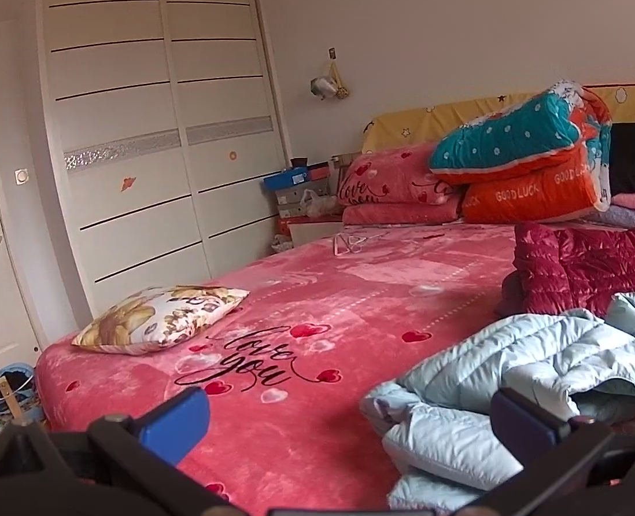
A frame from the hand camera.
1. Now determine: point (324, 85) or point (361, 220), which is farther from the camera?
point (324, 85)
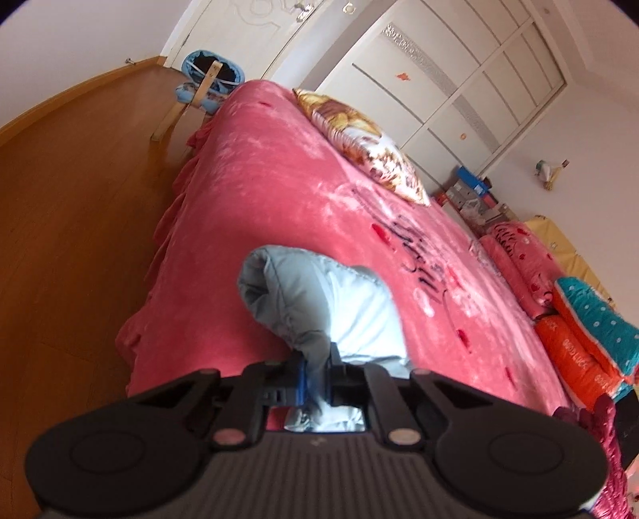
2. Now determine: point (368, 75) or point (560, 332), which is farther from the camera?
point (368, 75)
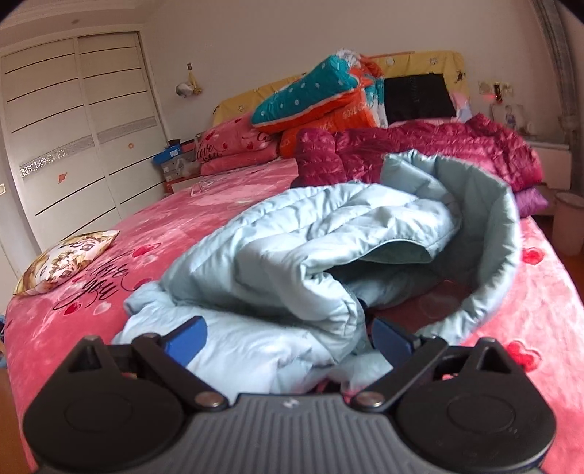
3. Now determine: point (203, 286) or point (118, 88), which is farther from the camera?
point (118, 88)
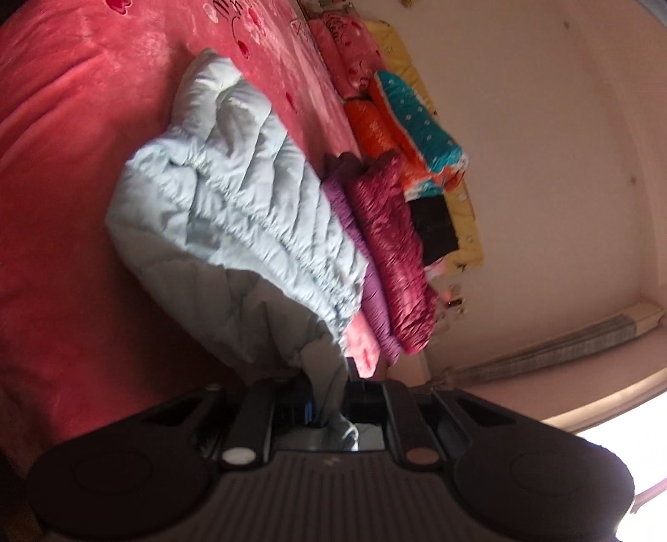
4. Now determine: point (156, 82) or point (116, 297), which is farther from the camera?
point (156, 82)
